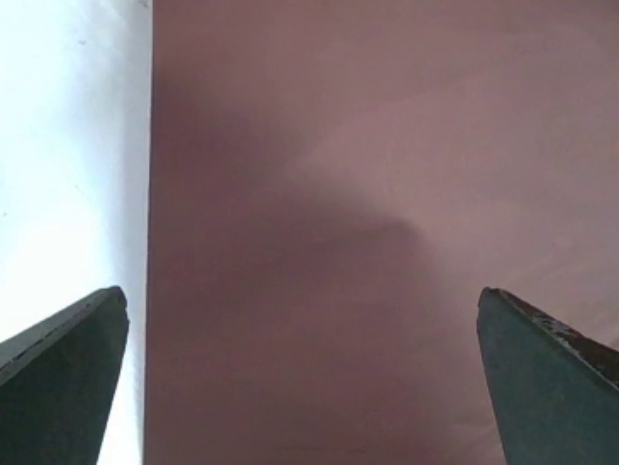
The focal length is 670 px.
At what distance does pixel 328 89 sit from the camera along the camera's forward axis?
0.716 feet

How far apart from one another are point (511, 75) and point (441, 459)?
18.2cm

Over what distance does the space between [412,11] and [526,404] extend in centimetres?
13.8

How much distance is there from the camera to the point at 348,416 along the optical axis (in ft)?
0.950

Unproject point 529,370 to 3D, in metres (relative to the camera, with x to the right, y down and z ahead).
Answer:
(0.038, 0.024, 0.116)

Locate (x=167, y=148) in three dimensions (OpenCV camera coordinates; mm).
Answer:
(-47, -27, 218)

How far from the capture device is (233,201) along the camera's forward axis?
0.231 metres

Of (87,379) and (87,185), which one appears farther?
(87,185)

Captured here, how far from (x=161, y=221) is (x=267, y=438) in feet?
0.371

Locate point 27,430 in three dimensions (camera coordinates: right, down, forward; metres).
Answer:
(-0.041, 0.029, 0.097)

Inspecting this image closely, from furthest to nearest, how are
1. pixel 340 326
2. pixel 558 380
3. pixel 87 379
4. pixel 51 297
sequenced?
pixel 340 326 > pixel 51 297 > pixel 87 379 > pixel 558 380

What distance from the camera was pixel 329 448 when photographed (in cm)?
29.6

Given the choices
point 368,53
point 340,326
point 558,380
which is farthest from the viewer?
point 340,326

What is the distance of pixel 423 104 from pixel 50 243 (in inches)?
5.35

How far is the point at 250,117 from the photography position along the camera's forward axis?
218 mm

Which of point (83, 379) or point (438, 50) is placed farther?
point (438, 50)

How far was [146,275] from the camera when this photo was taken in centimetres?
23.9

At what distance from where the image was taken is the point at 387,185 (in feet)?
0.786

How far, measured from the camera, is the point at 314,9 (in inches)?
8.08

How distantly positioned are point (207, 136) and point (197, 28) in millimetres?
35

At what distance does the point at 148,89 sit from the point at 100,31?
0.072 feet

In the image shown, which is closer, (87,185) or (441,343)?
(87,185)

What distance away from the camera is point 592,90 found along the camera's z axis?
0.237 m
